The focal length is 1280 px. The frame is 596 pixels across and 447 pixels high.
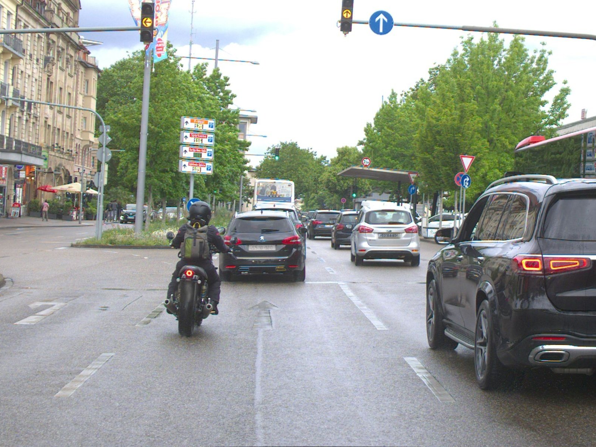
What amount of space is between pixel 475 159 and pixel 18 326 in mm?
39402

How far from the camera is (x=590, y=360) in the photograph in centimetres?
932

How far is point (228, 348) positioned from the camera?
45.1 ft

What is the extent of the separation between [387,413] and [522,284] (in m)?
1.38

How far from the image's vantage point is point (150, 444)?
8.27 metres

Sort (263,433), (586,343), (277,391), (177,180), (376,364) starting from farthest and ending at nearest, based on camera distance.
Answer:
1. (177,180)
2. (376,364)
3. (277,391)
4. (586,343)
5. (263,433)

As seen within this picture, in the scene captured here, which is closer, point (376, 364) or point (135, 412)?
point (135, 412)

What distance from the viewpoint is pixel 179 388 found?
10.8 meters

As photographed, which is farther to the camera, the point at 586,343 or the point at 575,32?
the point at 575,32

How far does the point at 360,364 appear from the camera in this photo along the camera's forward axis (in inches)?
492

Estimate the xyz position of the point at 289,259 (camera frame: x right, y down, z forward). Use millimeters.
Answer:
(-164, 709, 25247)

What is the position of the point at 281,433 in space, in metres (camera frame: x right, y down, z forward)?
(-0.11, 1.42, 8.71)

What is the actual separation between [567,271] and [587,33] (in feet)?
70.8

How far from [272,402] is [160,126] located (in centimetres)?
4266

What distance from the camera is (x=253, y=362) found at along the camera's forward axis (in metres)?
12.5

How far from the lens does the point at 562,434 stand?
8.82m

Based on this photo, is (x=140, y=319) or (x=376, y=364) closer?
(x=376, y=364)

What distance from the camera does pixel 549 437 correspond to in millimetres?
8676

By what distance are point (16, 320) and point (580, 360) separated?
30.0 ft

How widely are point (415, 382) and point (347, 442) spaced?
3067mm

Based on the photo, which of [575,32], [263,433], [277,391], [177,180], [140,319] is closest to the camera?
[263,433]

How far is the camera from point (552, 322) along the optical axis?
9.41 m

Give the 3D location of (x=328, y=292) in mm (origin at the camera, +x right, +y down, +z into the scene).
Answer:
(549, 1241, 23043)
